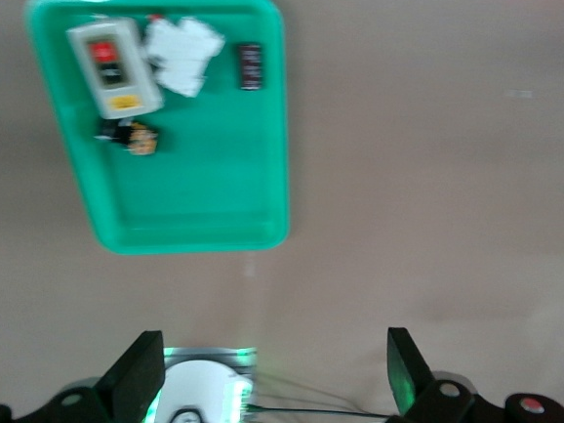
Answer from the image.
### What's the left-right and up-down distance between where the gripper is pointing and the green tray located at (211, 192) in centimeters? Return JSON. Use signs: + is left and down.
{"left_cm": 11.7, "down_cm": -3.0}

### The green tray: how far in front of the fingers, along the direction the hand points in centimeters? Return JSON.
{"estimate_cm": 37.0}

